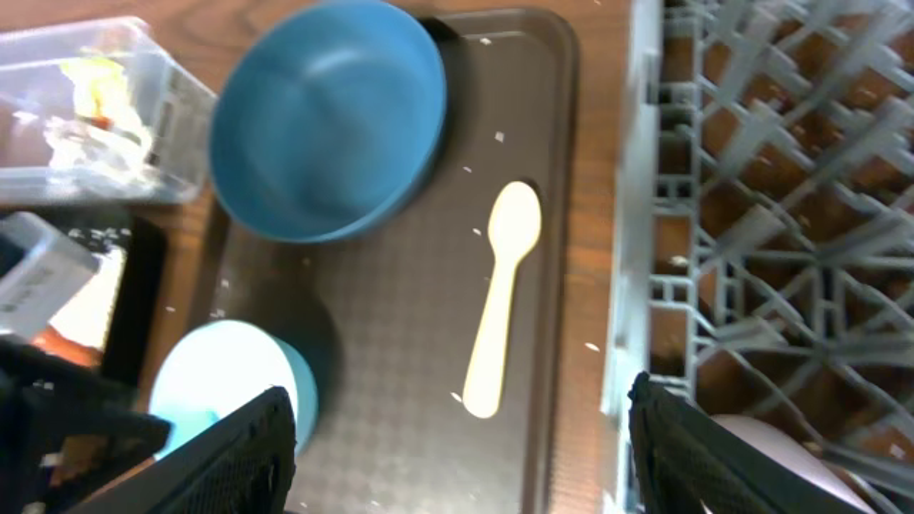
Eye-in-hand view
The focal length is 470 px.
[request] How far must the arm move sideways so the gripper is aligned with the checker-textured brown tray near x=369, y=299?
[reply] left by 0.07 meters
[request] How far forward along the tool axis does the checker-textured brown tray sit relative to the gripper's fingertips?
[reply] 0.23 meters
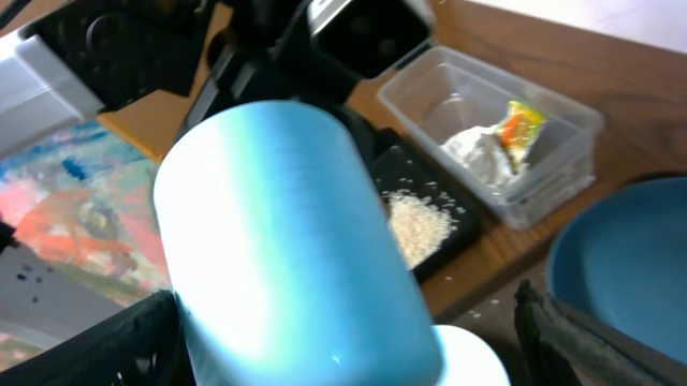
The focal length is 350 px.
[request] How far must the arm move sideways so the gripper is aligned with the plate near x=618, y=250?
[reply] right by 0.27 meters
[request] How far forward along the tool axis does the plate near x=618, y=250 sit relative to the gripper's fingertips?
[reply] 0.21 meters
